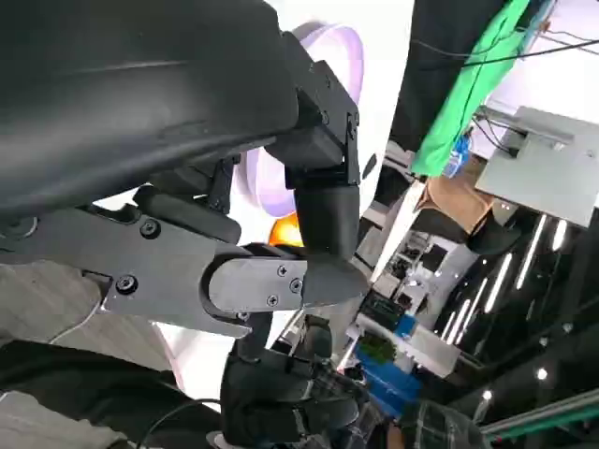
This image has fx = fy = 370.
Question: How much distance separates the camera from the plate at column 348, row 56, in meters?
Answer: It's roughly 0.376 meters from the lens.

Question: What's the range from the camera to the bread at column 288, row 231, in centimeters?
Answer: The camera is 45.7 centimeters from the bread at column 288, row 231.

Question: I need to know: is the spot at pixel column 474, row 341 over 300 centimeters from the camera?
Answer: yep

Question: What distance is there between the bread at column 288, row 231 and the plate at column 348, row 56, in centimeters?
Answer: Close to 20.9 centimeters.

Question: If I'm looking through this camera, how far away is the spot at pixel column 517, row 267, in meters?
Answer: I'd say 5.263 meters.

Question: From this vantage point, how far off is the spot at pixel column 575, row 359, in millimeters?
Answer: I'd say 3269 millimeters.

